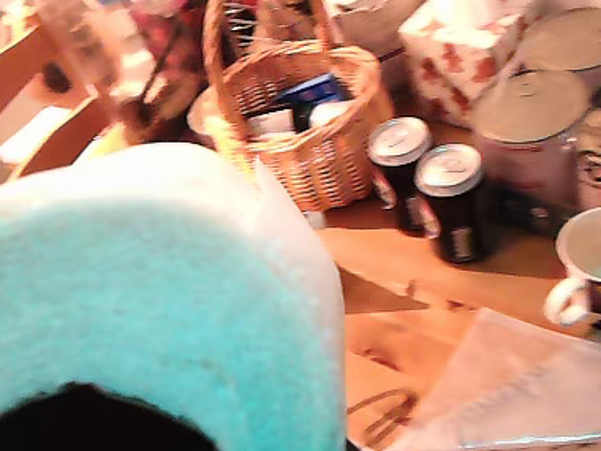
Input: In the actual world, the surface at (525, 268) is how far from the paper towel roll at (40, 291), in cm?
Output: Straight line: 68.0 cm.
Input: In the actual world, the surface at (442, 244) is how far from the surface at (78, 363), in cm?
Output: Straight line: 65.7 cm.
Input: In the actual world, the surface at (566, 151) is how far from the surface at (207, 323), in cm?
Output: Straight line: 63.5 cm.
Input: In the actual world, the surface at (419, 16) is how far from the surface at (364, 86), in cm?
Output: Straight line: 11.2 cm.
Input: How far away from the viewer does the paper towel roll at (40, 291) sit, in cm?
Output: Approximately 9.0 cm.
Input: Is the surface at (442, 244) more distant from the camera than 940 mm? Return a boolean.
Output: false
